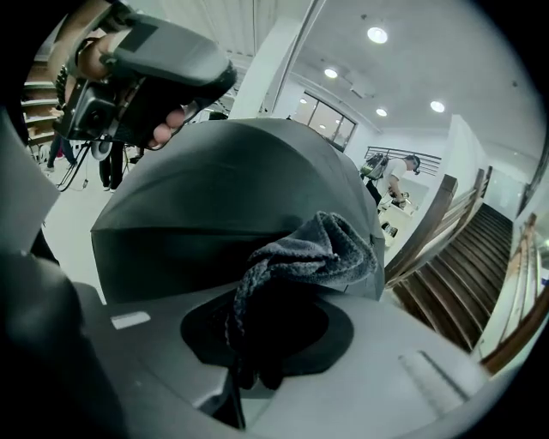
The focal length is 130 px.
Query: Would the point at (358,159) be more than 10 meters from the camera in this shot?
Result: No
Query: Is it the point at (394,207) or the point at (346,126) that's farther from the camera?
Result: The point at (346,126)
Query: Compute the depth of the point at (304,105) in camera coordinates. Use m.
Result: ~5.23 meters
Query: In the actual world, the point at (346,126) is how far from the point at (358,159), in m?
Result: ~1.92 meters
Query: Estimate the camera's range to the point at (362,150). Use m.
Result: ~6.05 meters
Query: 4 meters: is the point at (333,111) farther than that from the camera?
Result: Yes
